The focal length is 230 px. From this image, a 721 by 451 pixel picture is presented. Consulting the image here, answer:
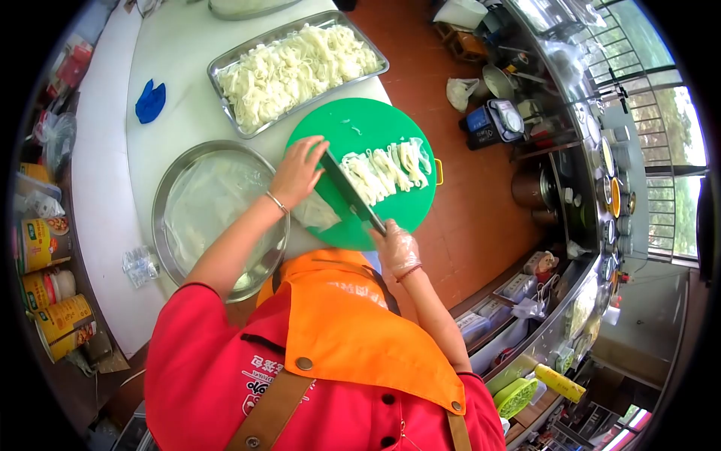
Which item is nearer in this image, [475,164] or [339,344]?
[339,344]

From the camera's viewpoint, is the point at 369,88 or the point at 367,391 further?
the point at 369,88

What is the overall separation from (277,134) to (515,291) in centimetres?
176.5

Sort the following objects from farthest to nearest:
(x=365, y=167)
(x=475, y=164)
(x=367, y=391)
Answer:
(x=475, y=164), (x=365, y=167), (x=367, y=391)

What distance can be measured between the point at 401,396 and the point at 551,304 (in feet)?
5.527

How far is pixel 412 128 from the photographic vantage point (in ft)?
1.984

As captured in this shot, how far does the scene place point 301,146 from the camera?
0.414 metres

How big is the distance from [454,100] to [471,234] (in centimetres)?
104.2

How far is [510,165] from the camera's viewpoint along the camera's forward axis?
154.6 centimetres

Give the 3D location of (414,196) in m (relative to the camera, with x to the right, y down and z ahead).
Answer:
(0.138, -0.086, 0.609)

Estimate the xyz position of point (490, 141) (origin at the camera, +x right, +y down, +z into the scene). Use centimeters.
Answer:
(88.2, -59.6, 133.8)

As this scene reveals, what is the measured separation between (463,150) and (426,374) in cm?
162.4

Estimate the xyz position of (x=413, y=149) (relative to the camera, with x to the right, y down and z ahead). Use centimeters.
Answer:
(14.0, -21.6, 60.5)

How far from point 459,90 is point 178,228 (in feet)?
6.204

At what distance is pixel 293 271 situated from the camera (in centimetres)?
45.0

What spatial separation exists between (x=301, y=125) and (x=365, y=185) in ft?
0.759

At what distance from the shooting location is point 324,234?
562 millimetres

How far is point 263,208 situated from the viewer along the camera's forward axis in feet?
1.309

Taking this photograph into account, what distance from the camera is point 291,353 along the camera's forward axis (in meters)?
0.171

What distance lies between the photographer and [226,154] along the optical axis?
0.534 m

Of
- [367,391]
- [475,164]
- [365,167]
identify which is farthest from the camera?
[475,164]

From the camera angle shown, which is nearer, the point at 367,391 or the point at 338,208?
the point at 367,391

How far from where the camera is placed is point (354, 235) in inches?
22.68
